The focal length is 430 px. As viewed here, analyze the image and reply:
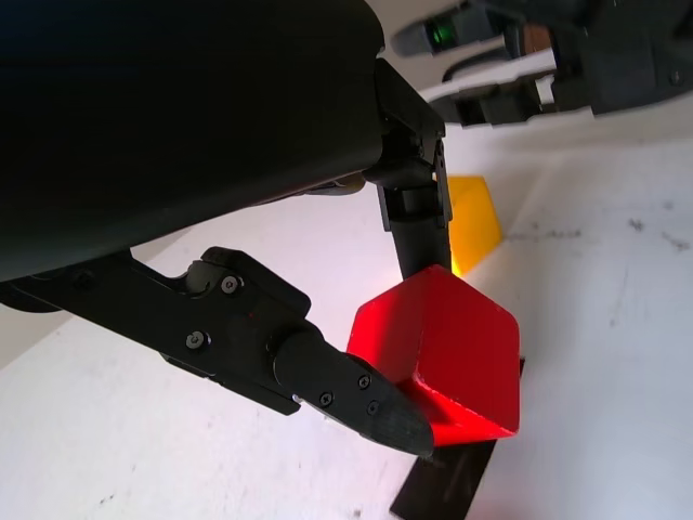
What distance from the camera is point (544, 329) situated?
0.200 meters

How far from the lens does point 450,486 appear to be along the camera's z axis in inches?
6.19

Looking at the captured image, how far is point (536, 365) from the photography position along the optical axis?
18.8 cm

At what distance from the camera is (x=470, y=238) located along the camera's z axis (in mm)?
245

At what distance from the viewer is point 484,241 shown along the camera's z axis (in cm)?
25.3
